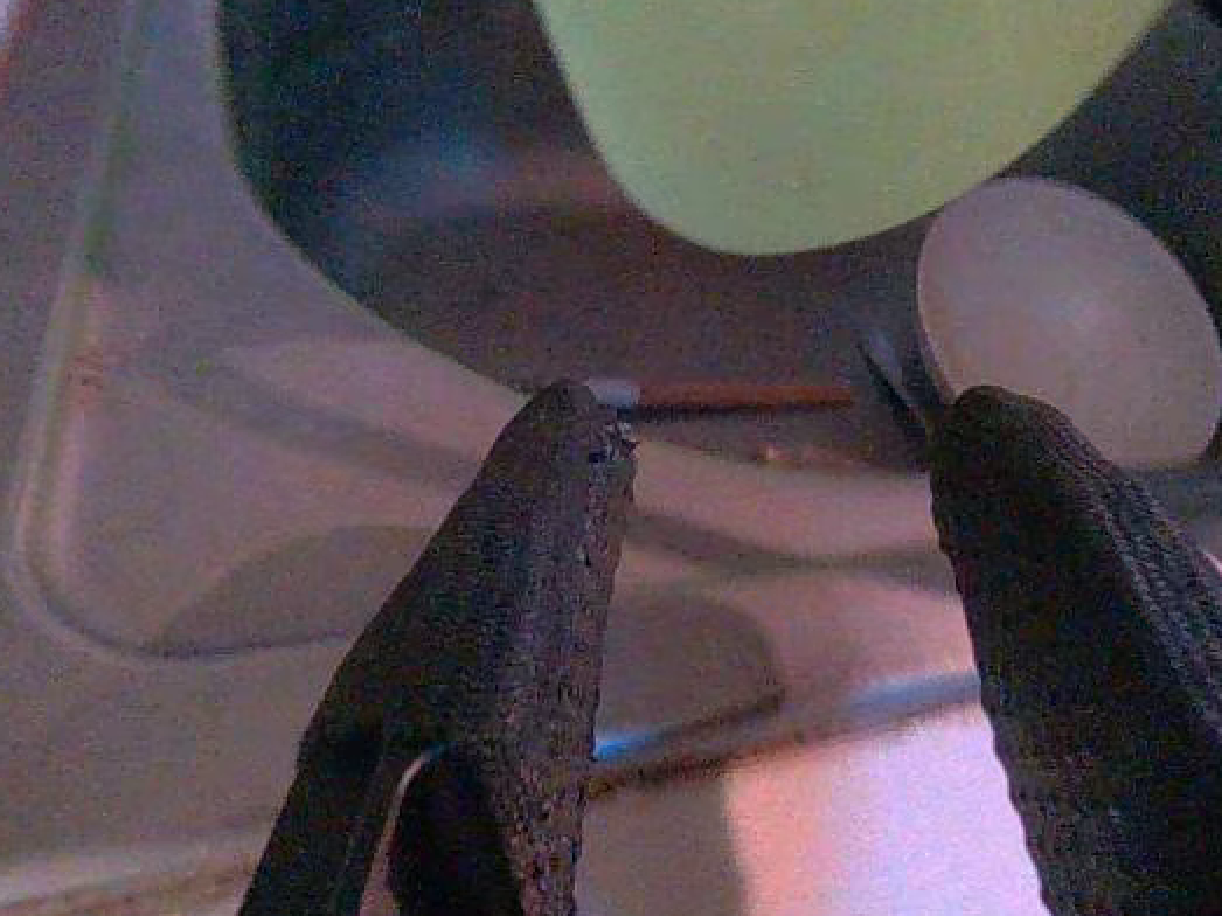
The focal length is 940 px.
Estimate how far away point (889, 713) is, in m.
0.122
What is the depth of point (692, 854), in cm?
10.5
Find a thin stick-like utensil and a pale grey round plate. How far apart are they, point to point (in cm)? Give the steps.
Thin stick-like utensil: pixel (730, 398), depth ≈ 41.9 cm
Pale grey round plate: pixel (1073, 323), depth ≈ 51.5 cm
Difference in the image plane ≈ 19.5 cm
Depth difference = 51.5 - 41.9 = 9.6 cm
Total distance = √(difference in the image plane² + depth difference²) = √(19.5² + 9.6²) = 21.7 cm
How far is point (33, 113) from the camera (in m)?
0.161
